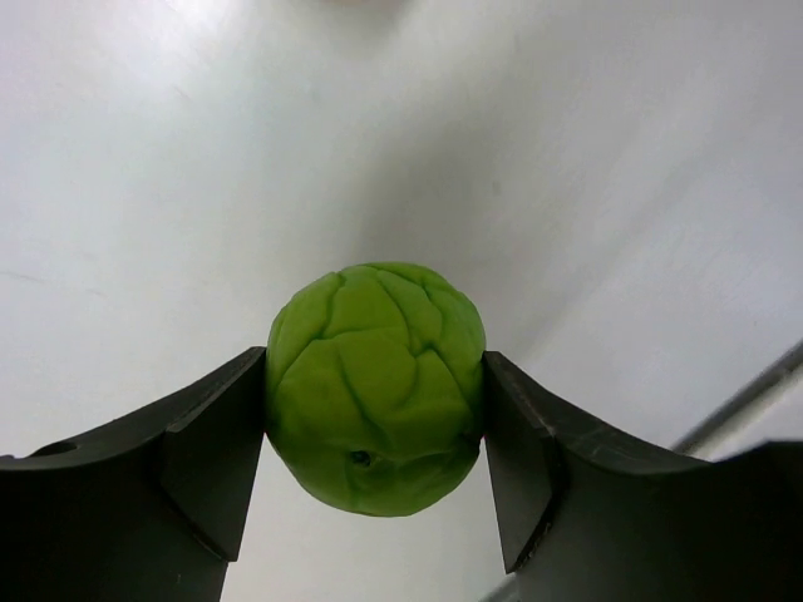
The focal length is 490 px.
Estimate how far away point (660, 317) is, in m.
0.274
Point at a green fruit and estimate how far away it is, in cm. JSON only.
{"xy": [374, 389], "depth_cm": 11.4}
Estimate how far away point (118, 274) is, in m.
0.235
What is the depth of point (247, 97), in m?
0.201
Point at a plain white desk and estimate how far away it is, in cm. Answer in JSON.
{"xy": [152, 188], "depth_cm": 21.6}
